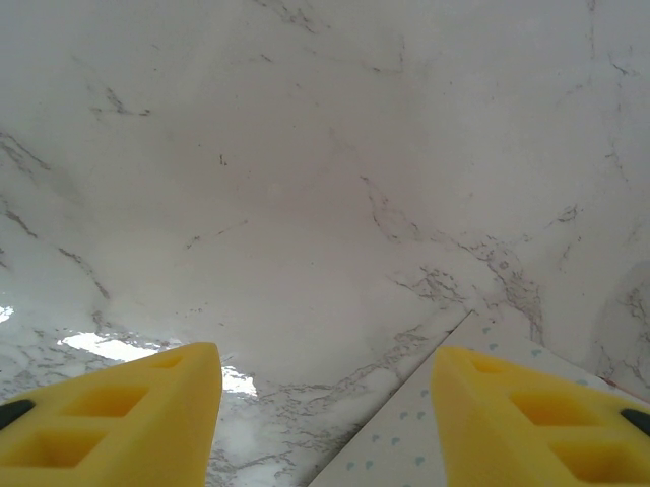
<question>Which is nearer to us in this shot, the spot at pixel (194,88) or the spot at pixel (582,15)?</question>
<answer>It's the spot at pixel (194,88).</answer>
<question>Along the viewing direction, how far away is the spot at pixel (100,121) (inches)?</question>
<answer>It's about 4.3 in away.</answer>
<question>What's the spatial distance between the spot at pixel (608,410) and the spot at pixel (194,88) (inches)?</question>
<answer>Somewhere around 4.9 in.</answer>
<question>the depth at the spot at pixel (608,410) (inches)?</question>
<answer>2.5 in.</answer>
